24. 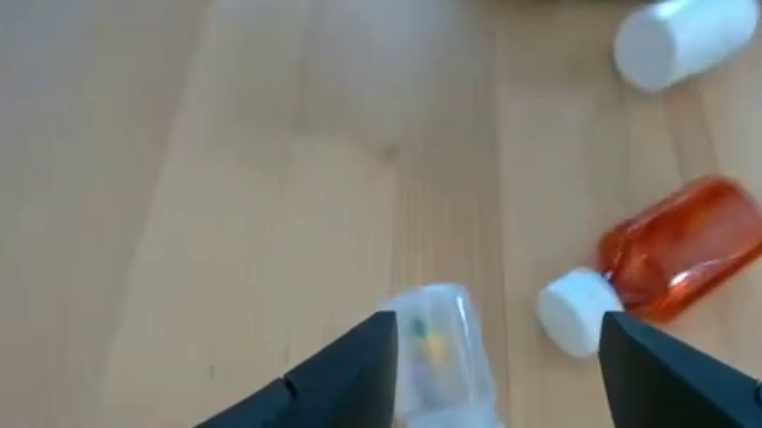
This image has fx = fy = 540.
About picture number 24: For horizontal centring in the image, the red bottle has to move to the left.
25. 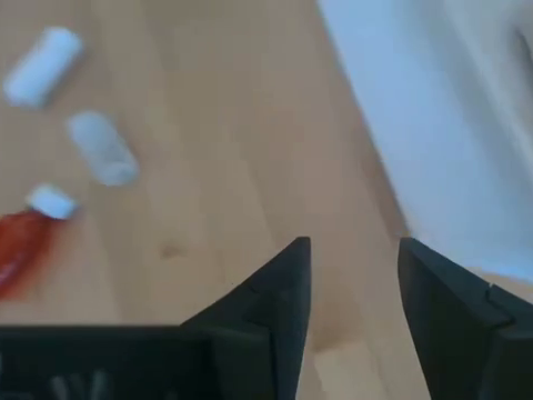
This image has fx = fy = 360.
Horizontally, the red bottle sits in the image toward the left.
